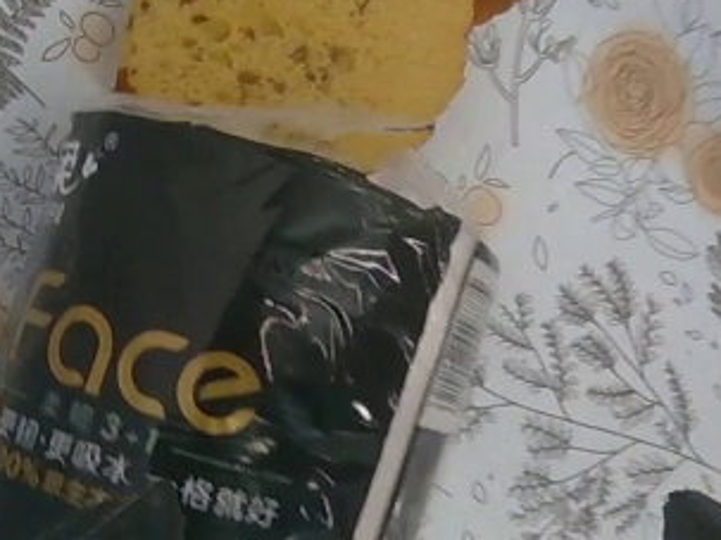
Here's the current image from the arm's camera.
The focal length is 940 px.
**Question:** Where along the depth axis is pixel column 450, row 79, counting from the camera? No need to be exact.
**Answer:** Around 26 centimetres

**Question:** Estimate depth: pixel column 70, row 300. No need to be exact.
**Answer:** Around 17 centimetres

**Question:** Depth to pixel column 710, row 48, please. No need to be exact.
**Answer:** Around 31 centimetres

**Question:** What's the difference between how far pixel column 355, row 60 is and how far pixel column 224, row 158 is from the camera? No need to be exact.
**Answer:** Around 8 centimetres

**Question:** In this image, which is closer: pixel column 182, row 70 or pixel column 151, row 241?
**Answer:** Pixel column 151, row 241

